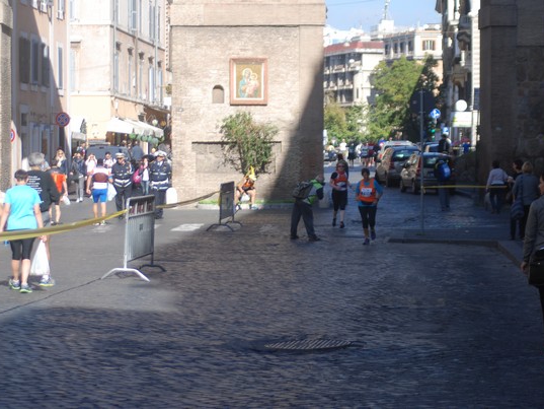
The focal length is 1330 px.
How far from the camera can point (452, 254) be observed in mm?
22496

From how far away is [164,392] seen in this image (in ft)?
30.1

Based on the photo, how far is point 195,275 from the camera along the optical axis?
18.1 meters

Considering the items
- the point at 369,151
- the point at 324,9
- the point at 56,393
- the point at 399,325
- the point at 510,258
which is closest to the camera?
the point at 56,393

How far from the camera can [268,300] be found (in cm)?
1508

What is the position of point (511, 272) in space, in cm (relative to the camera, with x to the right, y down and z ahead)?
(343, 97, 1908)

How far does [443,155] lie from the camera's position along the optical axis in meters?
43.1

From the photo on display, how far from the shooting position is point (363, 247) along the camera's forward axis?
24.0m

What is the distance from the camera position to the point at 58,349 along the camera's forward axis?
11094mm

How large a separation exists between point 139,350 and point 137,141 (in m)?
61.3

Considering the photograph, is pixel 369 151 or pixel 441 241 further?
pixel 369 151

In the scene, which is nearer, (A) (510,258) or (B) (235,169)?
(A) (510,258)

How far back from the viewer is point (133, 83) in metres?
74.1

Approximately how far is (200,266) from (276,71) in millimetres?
20643

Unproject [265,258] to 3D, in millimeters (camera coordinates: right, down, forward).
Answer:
(-97, 860, 21266)

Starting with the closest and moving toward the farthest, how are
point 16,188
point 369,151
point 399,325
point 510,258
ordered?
point 399,325 < point 16,188 < point 510,258 < point 369,151

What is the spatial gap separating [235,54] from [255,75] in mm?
875

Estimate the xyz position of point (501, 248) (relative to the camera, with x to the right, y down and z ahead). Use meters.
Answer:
(3.95, 0.75, 22.83)

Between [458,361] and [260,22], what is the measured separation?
29.5 metres

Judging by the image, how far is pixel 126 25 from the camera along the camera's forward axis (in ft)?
236

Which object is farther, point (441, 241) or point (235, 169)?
point (235, 169)

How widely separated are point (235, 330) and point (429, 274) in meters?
6.61

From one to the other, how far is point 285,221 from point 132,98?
141 feet
